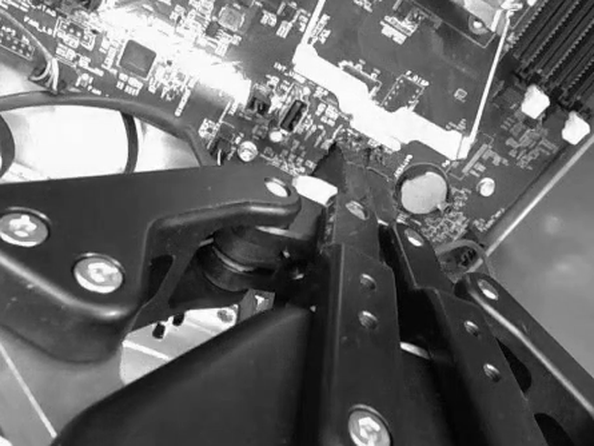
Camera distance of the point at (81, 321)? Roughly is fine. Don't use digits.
sixty-five millimetres
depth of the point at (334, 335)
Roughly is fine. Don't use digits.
seventy-five millimetres
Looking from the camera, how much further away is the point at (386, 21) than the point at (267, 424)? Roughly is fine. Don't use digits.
one hundred nineteen millimetres
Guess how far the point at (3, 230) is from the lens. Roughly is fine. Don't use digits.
sixty-nine millimetres
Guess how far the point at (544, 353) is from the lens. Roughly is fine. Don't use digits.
one hundred four millimetres
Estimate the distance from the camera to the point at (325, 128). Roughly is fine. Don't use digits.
two hundred eight millimetres
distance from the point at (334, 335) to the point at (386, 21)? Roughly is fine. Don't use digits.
one hundred forty-two millimetres
